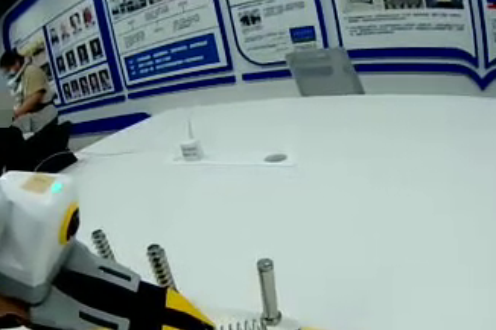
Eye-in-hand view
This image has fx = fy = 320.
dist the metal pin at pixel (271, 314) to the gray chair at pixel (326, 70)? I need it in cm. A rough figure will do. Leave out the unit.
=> 144
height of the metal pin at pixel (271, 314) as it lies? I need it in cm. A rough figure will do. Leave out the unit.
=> 6
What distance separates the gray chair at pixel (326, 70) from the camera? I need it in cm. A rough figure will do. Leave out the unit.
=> 141
